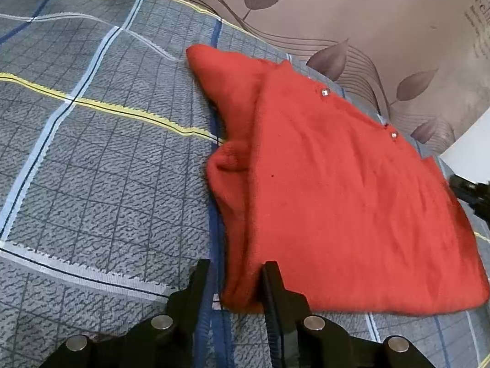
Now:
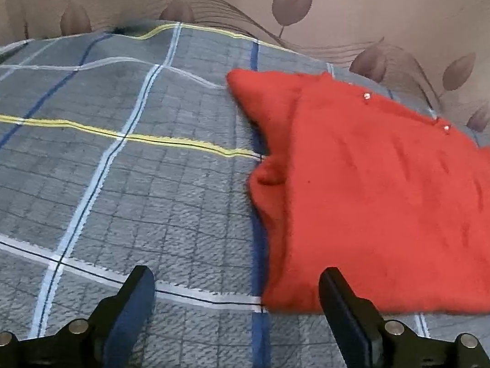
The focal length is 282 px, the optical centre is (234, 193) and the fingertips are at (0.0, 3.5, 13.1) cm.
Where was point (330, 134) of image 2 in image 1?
[292, 127]
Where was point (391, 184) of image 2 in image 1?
[349, 185]
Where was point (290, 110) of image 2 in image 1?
[252, 95]
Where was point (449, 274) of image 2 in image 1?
[399, 277]
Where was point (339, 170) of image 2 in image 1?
[301, 165]
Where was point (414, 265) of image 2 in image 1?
[368, 266]
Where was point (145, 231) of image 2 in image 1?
[94, 212]
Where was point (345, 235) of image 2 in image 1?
[306, 233]
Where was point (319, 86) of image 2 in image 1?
[280, 75]
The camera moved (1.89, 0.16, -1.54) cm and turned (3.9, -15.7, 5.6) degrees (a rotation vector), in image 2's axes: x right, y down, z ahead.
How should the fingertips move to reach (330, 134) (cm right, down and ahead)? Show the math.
Match in image 1: (292, 127)
Lens distortion: small
Corrected for the turn = (292, 127) rotated by (-3.9, 15.7, -5.6) degrees = (371, 132)
Shift in x = 371 - 330 = 41 px
Pixels from centre = 371 - 234 = 137 px
Depth = (focal length · move right - pixels from centre · move ahead) / shift = (282 · 1.89 - 137 · (-1.54)) / 41 = (532.98 - (-210.98)) / 41 = 743.96 / 41 = 18.1 cm
Right of the camera ≈ 6.5 cm
Down from the camera ≈ -3.9 cm
Offset = (right, down, depth) - fingertips = (6.5, -3.9, 18.1) - (0.0, 3.5, 13.1) = (6.5, -7.4, 5.0) cm
Would the fingertips close on that exact spot? no
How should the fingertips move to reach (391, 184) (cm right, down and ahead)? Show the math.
Match in image 1: (349, 185)
Lens distortion: too large to triangulate
Estimated depth ≈ 17.3 cm
Right of the camera ≈ 10.8 cm
Down from the camera ≈ -0.6 cm
Offset = (right, down, depth) - fingertips = (10.8, -0.6, 17.3) - (0.0, 3.5, 13.1) = (10.8, -4.1, 4.2) cm
Would the fingertips close on that exact spot? no
